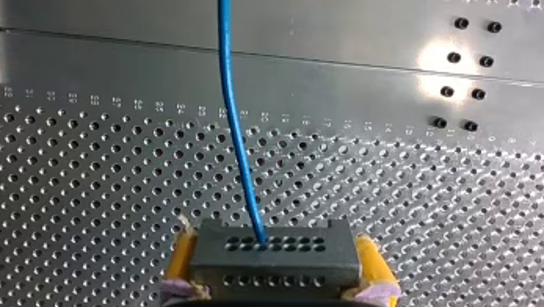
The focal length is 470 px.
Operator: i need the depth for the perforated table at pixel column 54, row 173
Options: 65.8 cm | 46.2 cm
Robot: 46.2 cm
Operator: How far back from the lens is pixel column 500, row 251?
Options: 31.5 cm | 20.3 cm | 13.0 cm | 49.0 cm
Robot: 49.0 cm
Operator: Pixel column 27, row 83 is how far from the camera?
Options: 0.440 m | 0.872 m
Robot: 0.440 m
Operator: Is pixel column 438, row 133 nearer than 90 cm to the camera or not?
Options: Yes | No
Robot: Yes
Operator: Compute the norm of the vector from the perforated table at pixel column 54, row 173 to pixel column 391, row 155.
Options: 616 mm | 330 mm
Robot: 330 mm
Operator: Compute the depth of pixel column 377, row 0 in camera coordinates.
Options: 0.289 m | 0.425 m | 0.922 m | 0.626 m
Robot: 0.425 m
